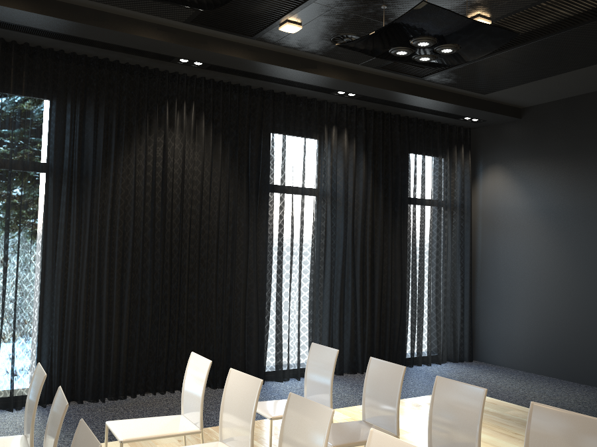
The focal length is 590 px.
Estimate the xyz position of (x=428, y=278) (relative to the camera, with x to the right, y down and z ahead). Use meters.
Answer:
(1.82, 0.77, 8.19)

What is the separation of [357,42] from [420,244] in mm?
4006

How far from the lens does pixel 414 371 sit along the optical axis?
308 inches

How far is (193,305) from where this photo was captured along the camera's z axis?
6.43 m

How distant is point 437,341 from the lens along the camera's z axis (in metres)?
8.22

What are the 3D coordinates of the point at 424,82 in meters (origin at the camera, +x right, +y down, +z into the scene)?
(1.54, -1.73, 7.15)

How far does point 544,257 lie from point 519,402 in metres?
2.31

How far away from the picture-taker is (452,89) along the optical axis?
739 centimetres

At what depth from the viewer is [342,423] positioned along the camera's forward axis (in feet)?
12.4

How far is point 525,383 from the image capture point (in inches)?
286

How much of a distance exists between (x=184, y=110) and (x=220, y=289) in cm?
201

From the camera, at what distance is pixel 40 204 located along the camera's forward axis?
5.65 meters

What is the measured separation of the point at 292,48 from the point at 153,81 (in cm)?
153

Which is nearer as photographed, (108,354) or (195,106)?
(108,354)

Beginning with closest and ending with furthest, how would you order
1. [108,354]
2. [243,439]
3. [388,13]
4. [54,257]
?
[243,439] → [388,13] → [54,257] → [108,354]

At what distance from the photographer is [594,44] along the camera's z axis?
18.7 feet

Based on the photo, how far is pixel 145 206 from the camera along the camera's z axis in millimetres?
6288

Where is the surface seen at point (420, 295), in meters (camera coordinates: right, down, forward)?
(1.69, 0.99, 8.12)

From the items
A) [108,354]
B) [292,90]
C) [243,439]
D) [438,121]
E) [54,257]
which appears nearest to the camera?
[243,439]

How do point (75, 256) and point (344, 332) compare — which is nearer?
point (75, 256)

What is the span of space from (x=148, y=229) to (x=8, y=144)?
1.54 metres

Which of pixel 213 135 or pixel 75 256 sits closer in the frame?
pixel 75 256

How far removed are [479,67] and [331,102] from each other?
74.2 inches
